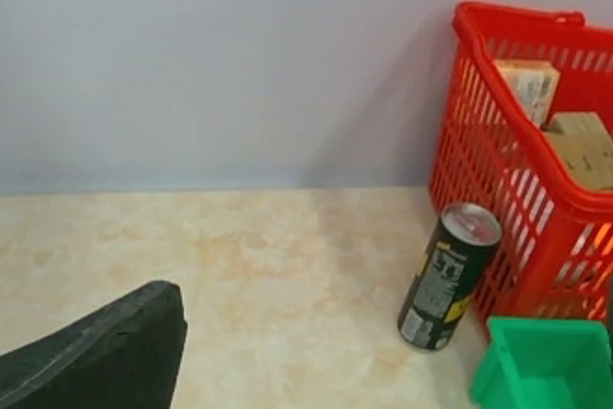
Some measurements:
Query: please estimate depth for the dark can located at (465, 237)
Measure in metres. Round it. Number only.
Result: 0.62
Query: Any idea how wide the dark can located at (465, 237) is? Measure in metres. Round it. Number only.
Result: 0.05
